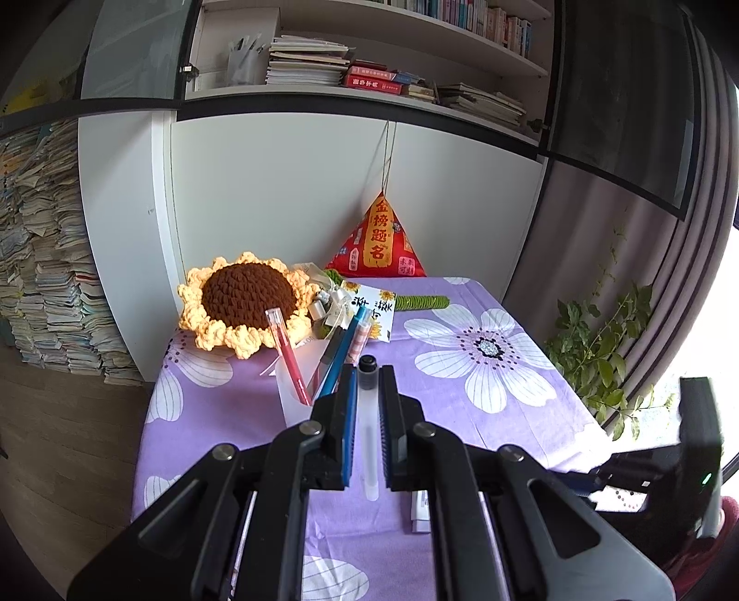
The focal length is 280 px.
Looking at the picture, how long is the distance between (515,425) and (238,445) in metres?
0.322

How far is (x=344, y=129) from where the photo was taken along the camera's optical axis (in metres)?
0.546

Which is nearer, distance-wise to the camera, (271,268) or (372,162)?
(271,268)

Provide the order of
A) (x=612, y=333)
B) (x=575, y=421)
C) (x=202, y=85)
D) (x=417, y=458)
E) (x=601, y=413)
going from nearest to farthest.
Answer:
(x=417, y=458)
(x=575, y=421)
(x=202, y=85)
(x=601, y=413)
(x=612, y=333)

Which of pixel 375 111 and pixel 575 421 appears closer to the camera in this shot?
pixel 575 421

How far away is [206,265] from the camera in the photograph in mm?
635

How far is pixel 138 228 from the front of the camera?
1.520ft

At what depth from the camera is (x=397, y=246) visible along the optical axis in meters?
0.594

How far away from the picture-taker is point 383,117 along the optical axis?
0.565 meters

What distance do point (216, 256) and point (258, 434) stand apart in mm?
527

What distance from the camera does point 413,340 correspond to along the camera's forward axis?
41.5 centimetres

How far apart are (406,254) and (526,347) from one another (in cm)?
31.0

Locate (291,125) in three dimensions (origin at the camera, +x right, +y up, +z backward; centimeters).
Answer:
(-17.3, 38.2, -51.0)

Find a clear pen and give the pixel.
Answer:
(370, 444)

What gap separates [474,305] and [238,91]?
676 mm

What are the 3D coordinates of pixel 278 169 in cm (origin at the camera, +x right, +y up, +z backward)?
(-20.7, 29.5, -56.0)

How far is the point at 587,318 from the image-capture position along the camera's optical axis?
1.886 ft

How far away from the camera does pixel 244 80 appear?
0.440 m
